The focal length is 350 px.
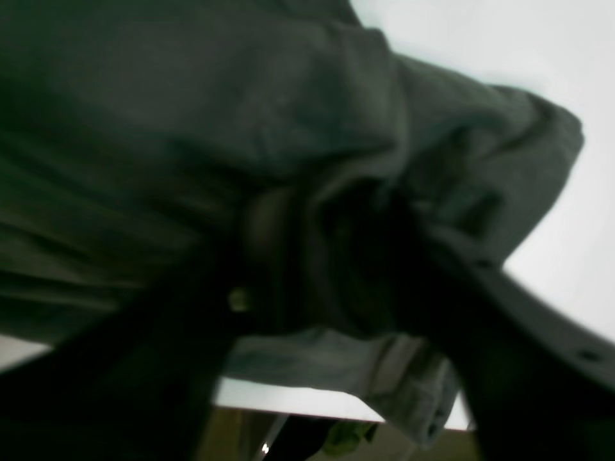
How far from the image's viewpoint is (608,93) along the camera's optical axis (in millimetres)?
158

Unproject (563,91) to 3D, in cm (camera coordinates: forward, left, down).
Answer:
(15.4, -12.0, -6.6)

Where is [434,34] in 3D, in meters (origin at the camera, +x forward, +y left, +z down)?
(0.140, -0.053, -0.081)

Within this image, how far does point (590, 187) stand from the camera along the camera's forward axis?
17.6 centimetres

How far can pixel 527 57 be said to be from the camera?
147 millimetres

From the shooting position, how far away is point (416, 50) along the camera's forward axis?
0.141m

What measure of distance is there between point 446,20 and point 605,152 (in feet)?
0.370

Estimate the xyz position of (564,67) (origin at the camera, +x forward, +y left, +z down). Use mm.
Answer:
(151, -118, -75)

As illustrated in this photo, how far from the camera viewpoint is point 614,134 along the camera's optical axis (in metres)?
0.166

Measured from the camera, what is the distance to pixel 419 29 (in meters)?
0.139

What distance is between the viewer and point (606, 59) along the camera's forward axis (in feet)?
0.498

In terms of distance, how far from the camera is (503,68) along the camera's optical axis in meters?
0.148

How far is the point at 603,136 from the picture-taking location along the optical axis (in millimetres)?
166
